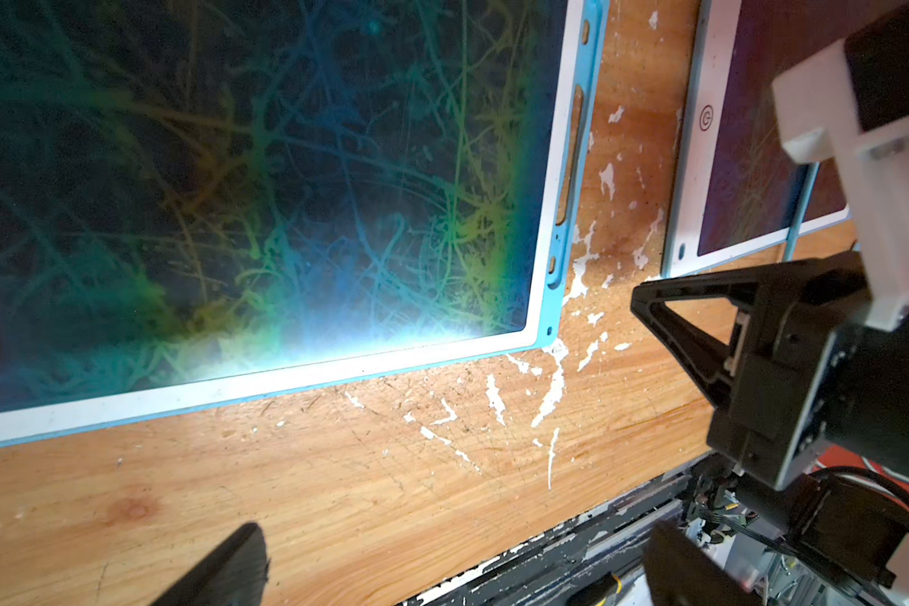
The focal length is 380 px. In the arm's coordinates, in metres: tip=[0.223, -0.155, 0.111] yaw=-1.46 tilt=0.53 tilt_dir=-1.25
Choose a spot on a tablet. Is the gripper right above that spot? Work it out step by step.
Tablet: at (233, 200)
Where the gripper would land: (350, 383)
Gap right in the image ~ -0.032 m
Gap up in the image ~ 0.074 m
Image right, in the arm's axes = (cos(yaw), sin(yaw)) = (cos(-1.46), sin(-1.46)) = (0.111, -0.994)
Image up, in the arm's axes = (-sin(yaw), cos(yaw)) = (0.994, 0.111)
Move = gap right * image right + gap up * image up = -0.032 * (0.111, -0.994) + 0.074 * (0.994, 0.111) = (0.070, 0.040) m
Target = tip + move = (0.223, -0.155) + (0.070, 0.040) = (0.293, -0.115) m
Length of the move = sqrt(0.070**2 + 0.040**2) = 0.081 m
Lined up (within 0.02 m)? 0.081 >= 0.02, so no
